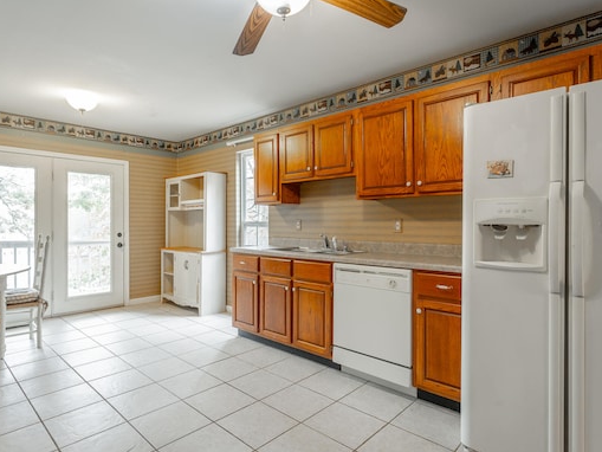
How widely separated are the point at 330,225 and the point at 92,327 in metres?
3.00

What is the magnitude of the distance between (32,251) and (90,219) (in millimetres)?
806

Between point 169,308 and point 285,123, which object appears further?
point 169,308

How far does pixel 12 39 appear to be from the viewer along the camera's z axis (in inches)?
100

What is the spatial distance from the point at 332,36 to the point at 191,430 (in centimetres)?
276

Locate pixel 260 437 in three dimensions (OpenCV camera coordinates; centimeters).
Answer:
(-24, 123, 215)

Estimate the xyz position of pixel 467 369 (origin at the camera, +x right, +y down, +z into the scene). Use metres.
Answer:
(0.88, 0.77, 2.06)

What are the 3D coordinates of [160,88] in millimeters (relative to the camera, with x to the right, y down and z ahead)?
(-1378, -1342, 3564)

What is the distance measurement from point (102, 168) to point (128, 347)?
8.74 feet

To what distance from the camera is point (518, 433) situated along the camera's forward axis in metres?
1.89

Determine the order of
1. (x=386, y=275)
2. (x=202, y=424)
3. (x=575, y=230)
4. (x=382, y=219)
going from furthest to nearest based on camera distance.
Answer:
1. (x=382, y=219)
2. (x=386, y=275)
3. (x=202, y=424)
4. (x=575, y=230)

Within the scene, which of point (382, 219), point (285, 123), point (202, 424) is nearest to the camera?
point (202, 424)

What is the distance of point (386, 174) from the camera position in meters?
3.11

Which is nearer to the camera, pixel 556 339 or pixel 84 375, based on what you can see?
pixel 556 339

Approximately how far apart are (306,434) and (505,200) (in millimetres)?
1699

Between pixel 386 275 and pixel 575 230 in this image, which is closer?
pixel 575 230

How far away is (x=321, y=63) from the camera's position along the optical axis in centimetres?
314

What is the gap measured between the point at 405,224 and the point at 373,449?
1854 millimetres

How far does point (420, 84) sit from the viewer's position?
10.7 feet

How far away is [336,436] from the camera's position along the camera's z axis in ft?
7.23

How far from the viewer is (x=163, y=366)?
311cm

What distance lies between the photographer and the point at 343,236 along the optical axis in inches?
150

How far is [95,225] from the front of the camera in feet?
16.2
